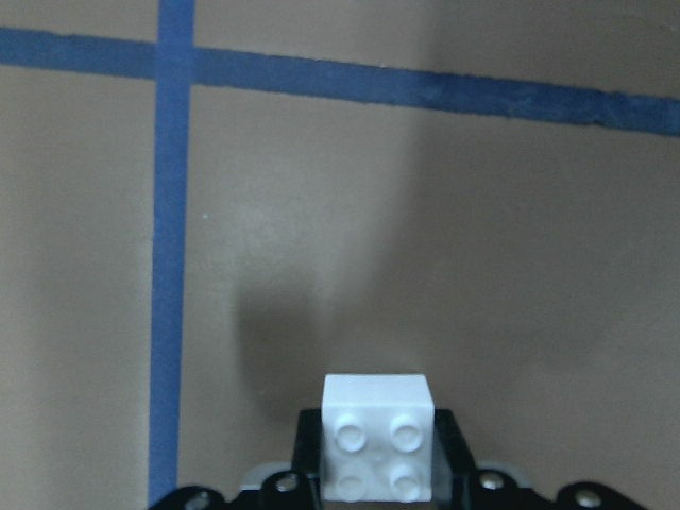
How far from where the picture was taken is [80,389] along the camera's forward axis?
0.583ft

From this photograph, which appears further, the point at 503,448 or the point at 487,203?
the point at 503,448

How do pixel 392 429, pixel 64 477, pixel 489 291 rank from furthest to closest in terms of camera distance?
pixel 64 477 → pixel 489 291 → pixel 392 429

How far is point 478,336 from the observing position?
0.17 metres

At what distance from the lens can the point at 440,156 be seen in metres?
0.16

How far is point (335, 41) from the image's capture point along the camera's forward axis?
0.15m

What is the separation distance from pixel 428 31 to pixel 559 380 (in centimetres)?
12.5

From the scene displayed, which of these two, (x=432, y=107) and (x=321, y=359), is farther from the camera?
(x=321, y=359)

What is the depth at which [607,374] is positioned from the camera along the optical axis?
169 mm

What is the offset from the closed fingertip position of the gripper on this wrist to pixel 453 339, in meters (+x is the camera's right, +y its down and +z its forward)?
(0.026, -0.029, 0.010)

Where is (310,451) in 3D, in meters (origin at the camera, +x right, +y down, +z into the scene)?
(-0.009, 0.052, 0.130)

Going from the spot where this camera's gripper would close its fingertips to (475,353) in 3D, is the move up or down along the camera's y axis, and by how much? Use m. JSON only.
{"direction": "up", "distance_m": 0.024}

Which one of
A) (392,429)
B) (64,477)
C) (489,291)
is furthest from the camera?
(64,477)

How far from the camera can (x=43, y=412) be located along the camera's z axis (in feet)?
0.59

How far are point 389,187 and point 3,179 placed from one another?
132mm

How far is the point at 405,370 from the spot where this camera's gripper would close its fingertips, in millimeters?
25

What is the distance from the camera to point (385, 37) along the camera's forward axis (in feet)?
0.50

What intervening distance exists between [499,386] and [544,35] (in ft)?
0.38

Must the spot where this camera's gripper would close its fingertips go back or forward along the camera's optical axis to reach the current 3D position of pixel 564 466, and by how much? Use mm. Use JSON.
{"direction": "forward", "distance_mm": 20}

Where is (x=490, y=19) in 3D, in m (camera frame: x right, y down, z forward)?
(0.044, -0.072, 0.150)

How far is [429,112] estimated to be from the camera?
15.4 cm

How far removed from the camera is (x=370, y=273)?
0.17m

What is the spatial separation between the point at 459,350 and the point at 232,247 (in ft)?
0.28

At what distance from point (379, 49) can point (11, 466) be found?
20.2 centimetres

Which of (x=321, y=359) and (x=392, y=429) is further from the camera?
(x=321, y=359)

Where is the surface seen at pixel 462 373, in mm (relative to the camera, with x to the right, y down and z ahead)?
(42, 42, 174)

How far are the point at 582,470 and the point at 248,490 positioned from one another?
0.425 ft
